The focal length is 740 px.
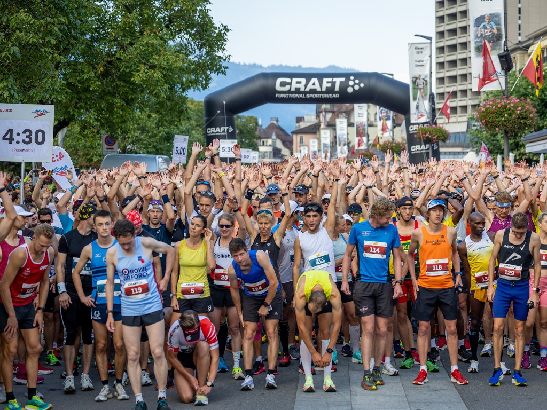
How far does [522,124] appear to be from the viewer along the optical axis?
20.0m

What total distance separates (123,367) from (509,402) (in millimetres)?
4013

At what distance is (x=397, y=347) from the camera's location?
9.54m

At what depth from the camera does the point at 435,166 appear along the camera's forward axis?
13.2 m

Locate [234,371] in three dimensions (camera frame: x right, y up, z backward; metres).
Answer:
(-0.45, -1.92, -8.53)

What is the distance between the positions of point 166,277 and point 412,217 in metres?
3.29

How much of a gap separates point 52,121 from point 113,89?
10.5 metres

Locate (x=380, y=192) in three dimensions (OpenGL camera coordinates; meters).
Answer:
(1.53, 0.17, -10.57)

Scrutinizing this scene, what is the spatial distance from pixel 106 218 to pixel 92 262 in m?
0.53

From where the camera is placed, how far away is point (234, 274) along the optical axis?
27.0 ft

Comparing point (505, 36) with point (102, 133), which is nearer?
point (505, 36)

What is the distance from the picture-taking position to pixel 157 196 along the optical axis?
10.7 meters

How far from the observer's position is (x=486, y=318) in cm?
934

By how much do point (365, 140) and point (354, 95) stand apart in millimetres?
40476

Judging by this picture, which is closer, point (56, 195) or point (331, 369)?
point (331, 369)

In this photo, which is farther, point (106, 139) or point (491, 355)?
point (106, 139)

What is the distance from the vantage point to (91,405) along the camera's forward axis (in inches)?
292

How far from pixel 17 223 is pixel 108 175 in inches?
189

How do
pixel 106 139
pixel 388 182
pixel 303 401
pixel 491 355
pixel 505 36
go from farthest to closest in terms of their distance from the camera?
pixel 106 139 → pixel 505 36 → pixel 388 182 → pixel 491 355 → pixel 303 401

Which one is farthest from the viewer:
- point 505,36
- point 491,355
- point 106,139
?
point 106,139

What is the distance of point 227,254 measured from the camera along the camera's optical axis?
868cm

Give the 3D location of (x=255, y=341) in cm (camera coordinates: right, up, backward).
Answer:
(-21, -161, -872)

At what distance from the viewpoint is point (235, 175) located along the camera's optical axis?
10625 millimetres
